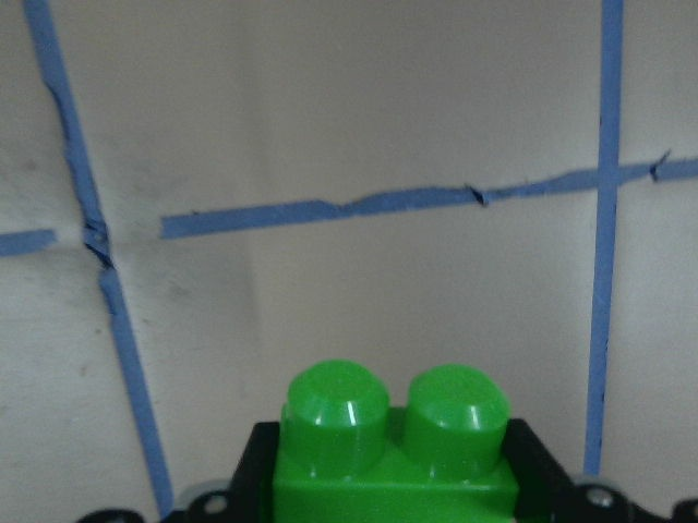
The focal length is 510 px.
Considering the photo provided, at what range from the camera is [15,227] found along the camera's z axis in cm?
22.3

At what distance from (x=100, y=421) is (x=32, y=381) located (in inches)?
1.47

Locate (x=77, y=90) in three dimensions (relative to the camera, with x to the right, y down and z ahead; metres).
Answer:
(-0.113, -0.071, 0.209)

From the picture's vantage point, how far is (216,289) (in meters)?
0.240

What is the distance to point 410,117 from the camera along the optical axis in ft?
0.737

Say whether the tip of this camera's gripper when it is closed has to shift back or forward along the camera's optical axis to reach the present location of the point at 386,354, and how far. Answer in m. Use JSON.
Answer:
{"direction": "forward", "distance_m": 0.098}

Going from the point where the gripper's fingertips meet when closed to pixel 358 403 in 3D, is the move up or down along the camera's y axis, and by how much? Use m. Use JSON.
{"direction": "up", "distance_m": 0.022}

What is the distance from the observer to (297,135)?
222 millimetres

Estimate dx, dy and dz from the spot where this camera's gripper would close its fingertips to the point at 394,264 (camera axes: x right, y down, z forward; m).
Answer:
(0.009, -0.056, 0.084)

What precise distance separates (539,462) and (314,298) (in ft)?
0.461

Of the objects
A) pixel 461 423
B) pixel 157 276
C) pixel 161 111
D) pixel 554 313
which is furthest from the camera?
pixel 554 313

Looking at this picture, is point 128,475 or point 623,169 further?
point 128,475

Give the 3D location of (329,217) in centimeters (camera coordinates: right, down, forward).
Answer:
(-1.0, -2.0, 23.4)

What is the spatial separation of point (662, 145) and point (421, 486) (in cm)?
20.5

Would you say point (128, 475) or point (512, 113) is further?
point (128, 475)

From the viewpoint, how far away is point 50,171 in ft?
0.712

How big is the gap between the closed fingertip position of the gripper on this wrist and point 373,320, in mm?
96

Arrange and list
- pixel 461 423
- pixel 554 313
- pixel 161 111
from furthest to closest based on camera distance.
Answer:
pixel 554 313, pixel 161 111, pixel 461 423

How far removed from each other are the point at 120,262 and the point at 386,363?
13.7cm

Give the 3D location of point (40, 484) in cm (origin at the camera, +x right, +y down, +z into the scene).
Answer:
(-16.1, 11.6, 26.1)

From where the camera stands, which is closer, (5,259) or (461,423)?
(461,423)

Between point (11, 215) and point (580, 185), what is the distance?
25.9 cm

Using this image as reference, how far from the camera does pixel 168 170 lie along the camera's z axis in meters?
0.222

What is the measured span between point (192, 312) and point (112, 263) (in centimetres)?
4.2

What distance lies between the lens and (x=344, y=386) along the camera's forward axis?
0.130 m

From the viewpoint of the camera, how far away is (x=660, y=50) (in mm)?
226

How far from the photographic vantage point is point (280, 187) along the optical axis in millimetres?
228
